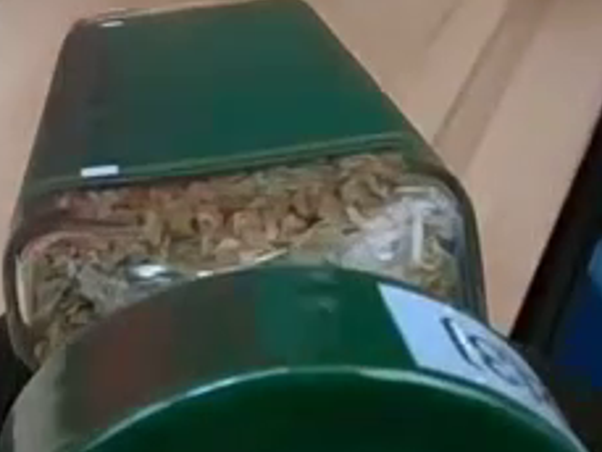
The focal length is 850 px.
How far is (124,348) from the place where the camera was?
5.7 centimetres

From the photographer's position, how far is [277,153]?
0.247 ft

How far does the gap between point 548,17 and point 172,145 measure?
1.354 ft

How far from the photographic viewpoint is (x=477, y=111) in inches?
15.69

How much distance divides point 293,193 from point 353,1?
28.4cm

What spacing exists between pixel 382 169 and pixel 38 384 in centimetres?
3.4

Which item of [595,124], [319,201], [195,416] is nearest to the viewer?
[195,416]

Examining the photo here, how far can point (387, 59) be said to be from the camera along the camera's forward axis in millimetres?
356

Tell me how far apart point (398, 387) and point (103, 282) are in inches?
1.07

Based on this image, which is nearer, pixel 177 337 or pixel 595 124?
pixel 177 337

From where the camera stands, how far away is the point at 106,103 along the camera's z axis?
87 mm

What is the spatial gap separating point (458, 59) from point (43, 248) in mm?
343

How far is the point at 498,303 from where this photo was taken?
39.6 centimetres

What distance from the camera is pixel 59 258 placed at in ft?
0.229

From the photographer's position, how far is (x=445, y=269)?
0.074 m

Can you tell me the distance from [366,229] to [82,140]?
0.028 meters

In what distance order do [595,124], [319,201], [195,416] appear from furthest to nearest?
[595,124] → [319,201] → [195,416]

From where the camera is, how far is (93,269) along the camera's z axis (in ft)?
0.228

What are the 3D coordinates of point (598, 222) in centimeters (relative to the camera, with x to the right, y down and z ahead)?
(14.6, -0.3, 46.6)

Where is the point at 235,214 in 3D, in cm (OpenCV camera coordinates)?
(-0.6, -0.1, 7.2)

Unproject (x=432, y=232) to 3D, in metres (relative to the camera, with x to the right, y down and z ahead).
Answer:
(0.011, 0.000, 0.075)
